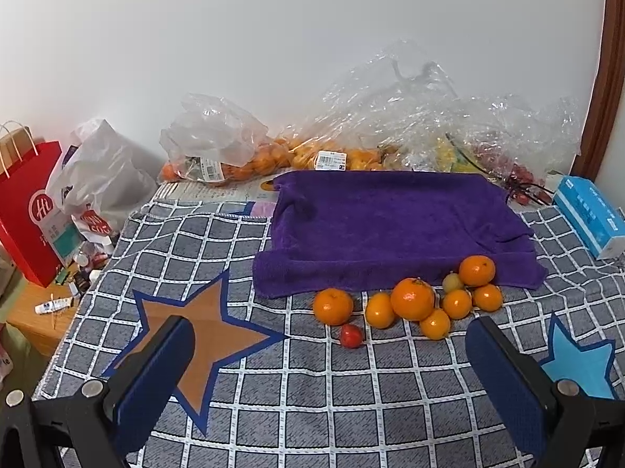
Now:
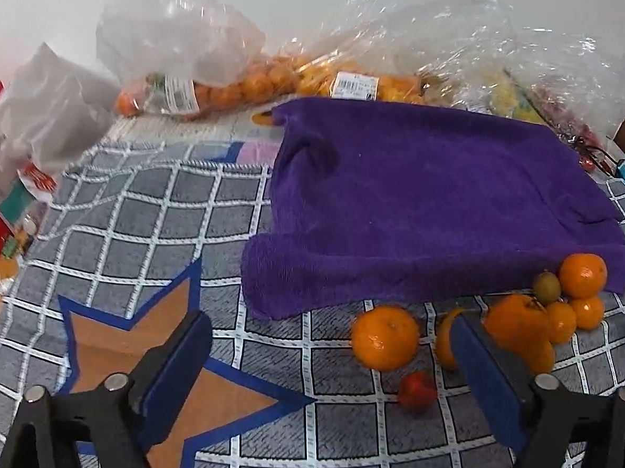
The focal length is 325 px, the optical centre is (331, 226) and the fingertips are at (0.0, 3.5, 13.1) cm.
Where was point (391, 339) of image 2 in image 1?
[333, 304]
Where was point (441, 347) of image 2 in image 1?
[369, 316]
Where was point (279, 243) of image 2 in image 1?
[273, 256]
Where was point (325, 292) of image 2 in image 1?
[301, 283]
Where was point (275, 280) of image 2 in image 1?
[271, 276]
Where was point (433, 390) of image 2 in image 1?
[363, 338]
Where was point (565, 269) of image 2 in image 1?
[462, 268]
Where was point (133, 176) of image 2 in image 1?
[182, 222]
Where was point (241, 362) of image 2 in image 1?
[250, 317]
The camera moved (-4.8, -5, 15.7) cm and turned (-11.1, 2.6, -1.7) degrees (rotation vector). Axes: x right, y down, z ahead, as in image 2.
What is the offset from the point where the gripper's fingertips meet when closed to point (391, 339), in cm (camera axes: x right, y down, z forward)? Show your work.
In image 1: (333, 304)
Lens distortion: small
With the camera's turn undone = (333, 304) rotated by (11.1, -2.6, 1.7) degrees = (317, 239)
Shift in y = 239 - 339 = -100 px
Pixels from centre = 239 - 226 = 13 px
Depth = (focal length * move down - pixels from centre * move ahead) / shift = (325 * (-5) - 13 * 15.7) / (-100) = (-1625 - 204.1) / (-100) = -1829.1 / (-100) = 18.3 cm
Right of the camera: about 3.6 cm
Down from the camera: about 6.7 cm
From the fingertips = (right, down, depth) - fingertips = (3.6, 6.7, 18.3) - (0.0, 3.5, 13.1) = (3.6, 3.2, 5.2) cm
Between the fingers? no
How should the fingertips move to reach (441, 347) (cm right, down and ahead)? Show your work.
In image 1: (369, 316)
Lens distortion: too large to triangulate
Depth: about 18.3 cm
Right of the camera: about 6.8 cm
Down from the camera: about 7.5 cm
From the fingertips = (right, down, depth) - fingertips = (6.8, 7.5, 18.3) - (0.0, 3.5, 13.1) = (6.8, 4.0, 5.2) cm
Between the fingers? no
